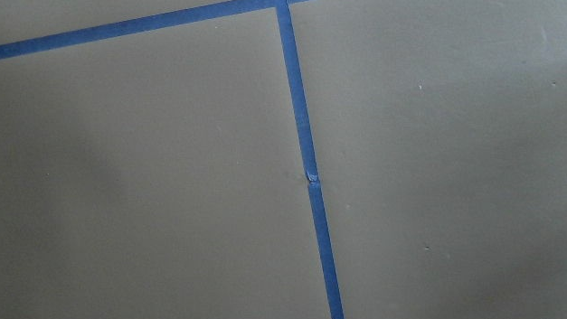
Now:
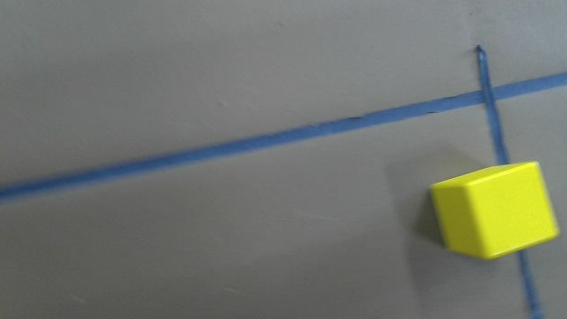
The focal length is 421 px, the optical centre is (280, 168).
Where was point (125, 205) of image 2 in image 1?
[460, 2]
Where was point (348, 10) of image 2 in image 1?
out of view
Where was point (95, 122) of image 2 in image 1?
out of view
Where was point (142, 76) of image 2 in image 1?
out of view
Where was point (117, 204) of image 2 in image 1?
[453, 1]
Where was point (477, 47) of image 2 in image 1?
out of view
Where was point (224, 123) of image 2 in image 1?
out of view
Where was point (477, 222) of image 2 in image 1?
out of view
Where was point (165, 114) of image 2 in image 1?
out of view
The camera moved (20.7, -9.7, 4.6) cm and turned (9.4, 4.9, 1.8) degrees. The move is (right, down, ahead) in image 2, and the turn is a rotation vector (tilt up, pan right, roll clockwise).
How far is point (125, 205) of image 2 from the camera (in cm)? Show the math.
In image 1: (460, 2)
Lens distortion: small
With the camera's turn undone = (460, 2) rotated by (-9.4, -4.9, -1.8) degrees = (407, 77)
Disparity in x = 407 - 125 = 282 px
Pixels from centre = 407 - 280 = 127 px
Depth = (focal length × move right - pixels from centre × move ahead) / disparity = (421 × 20.7 - 127 × 4.6) / 282 = (8714.7 - 584.2) / 282 = 8130.5 / 282 = 28.8 cm
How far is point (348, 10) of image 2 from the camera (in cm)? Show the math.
In image 1: out of view, so can't triangulate
Depth by eye ≈ 30.9 cm
